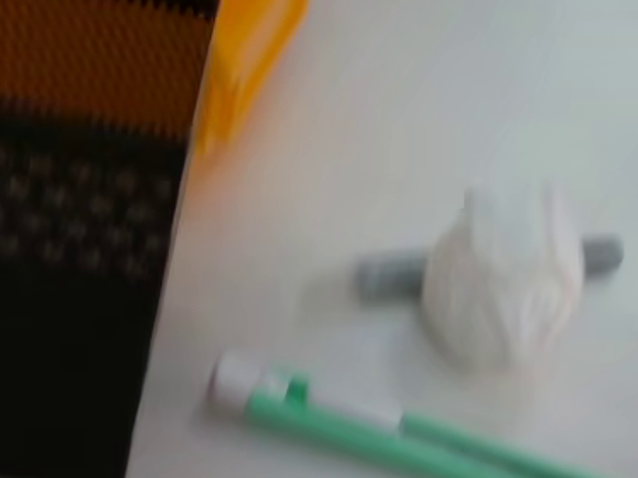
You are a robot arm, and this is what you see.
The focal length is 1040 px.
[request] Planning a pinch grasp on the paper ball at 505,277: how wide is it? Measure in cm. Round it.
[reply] 5
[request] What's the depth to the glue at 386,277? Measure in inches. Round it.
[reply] 14
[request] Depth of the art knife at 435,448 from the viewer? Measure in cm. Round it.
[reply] 30
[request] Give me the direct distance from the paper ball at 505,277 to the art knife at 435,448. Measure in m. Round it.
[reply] 0.05
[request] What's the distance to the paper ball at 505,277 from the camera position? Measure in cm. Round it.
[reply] 32
